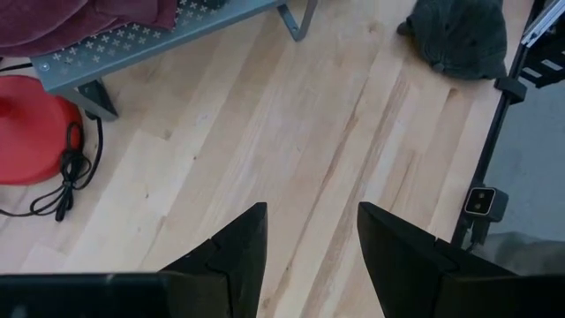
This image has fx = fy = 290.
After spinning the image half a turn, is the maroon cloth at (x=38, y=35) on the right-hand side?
yes
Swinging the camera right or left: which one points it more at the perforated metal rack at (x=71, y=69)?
left
